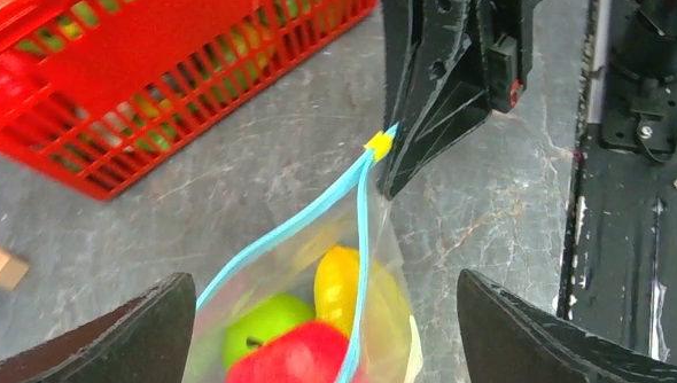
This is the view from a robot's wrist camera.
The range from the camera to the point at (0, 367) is 3.2in.
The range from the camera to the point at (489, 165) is 18.4in.
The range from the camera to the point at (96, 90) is 16.2in.
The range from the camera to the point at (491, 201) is 17.8in.
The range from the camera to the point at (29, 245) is 20.5in.
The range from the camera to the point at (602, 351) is 3.5in.
